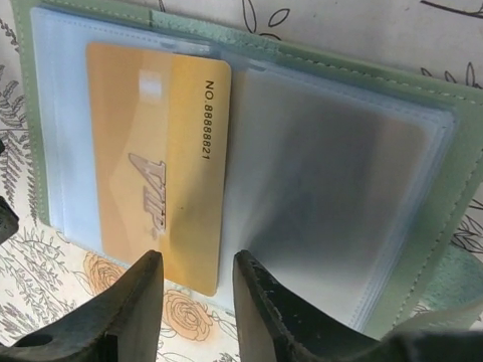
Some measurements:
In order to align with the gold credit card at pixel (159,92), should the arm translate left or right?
left
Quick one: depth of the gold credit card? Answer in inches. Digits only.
5.3
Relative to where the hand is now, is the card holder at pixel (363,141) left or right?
right
